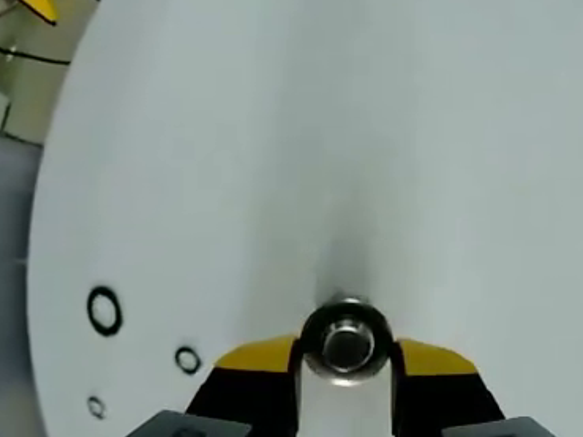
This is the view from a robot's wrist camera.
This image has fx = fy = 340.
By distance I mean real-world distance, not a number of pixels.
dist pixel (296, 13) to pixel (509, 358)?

27.3cm

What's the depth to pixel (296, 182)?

19.2cm

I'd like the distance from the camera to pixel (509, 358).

16.0cm

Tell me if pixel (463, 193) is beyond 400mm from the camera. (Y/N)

N

